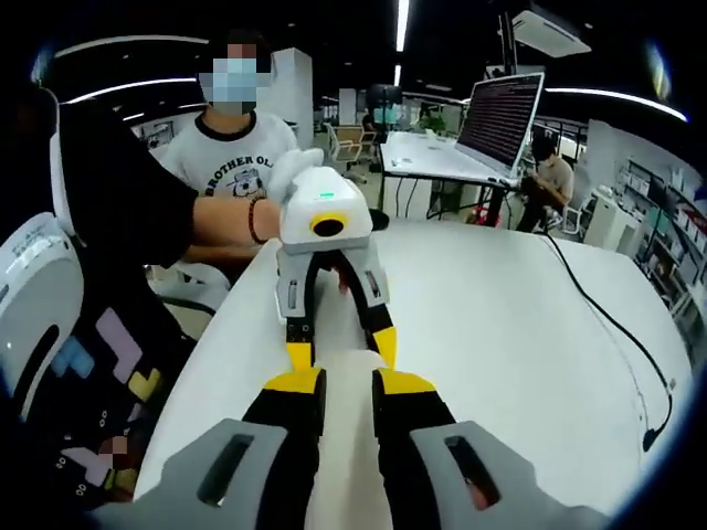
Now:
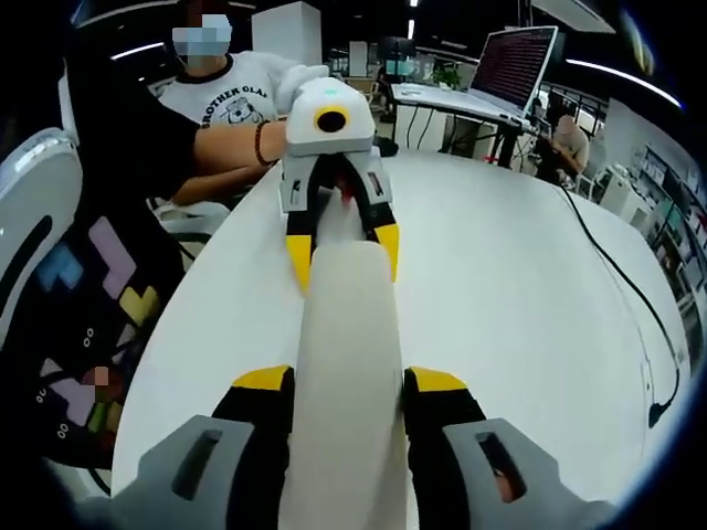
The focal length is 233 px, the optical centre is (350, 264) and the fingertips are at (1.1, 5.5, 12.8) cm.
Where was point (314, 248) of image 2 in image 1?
[314, 358]
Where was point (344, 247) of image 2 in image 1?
[343, 356]
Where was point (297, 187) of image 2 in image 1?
[294, 287]
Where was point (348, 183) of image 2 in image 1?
[345, 277]
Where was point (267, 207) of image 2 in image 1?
[266, 287]
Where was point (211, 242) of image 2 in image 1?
[212, 324]
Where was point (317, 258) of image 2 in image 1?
[318, 366]
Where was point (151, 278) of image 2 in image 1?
[156, 362]
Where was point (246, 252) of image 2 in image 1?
[248, 340]
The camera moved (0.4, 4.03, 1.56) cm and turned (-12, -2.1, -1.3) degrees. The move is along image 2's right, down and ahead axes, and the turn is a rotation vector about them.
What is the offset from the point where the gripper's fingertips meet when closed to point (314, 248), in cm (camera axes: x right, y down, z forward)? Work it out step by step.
Match in image 1: (314, 358)
Lens distortion: too large to triangulate
Estimated depth ≈ 19.3 cm
Right of the camera = (x - centre x) × depth / focal length = (314 - 350) × 19.3 / 233 = -3.0 cm
Down from the camera = (y - centre y) × depth / focal length = (248 - 264) × 19.3 / 233 = -1.3 cm
Offset = (right, down, depth) - fingertips = (-3.0, -1.3, 19.3) - (1.1, 5.5, 12.8) = (-4.1, -6.8, 6.5) cm
Is that point where the fingertips would close? no
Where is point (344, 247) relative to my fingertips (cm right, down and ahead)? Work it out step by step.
Match in image 1: (343, 356)
Lens distortion: small
Corrected for the turn = (343, 356) rotated by (12, 2.1, 1.3) degrees = (350, 303)
Shift in y = 303 - 247 = 56 px
Pixels from centre = 303 - 264 = 39 px
Depth = (focal length × move down - pixels from centre × move ahead) / shift = (233 × 4.03 - 39 × 1.56) / 56 = (938.99 - 60.84) / 56 = 878.15 / 56 = 15.7 cm
Right of the camera = (x - centre x) × depth / focal length = (344 - 350) × 15.7 / 233 = -0.4 cm
Down from the camera = (y - centre y) × depth / focal length = (247 - 264) × 15.7 / 233 = -1.1 cm
Offset = (right, down, depth) - fingertips = (-0.4, -1.1, 15.7) - (1.1, 5.5, 12.8) = (-1.5, -6.6, 2.9) cm
Is that point where the fingertips would close? no
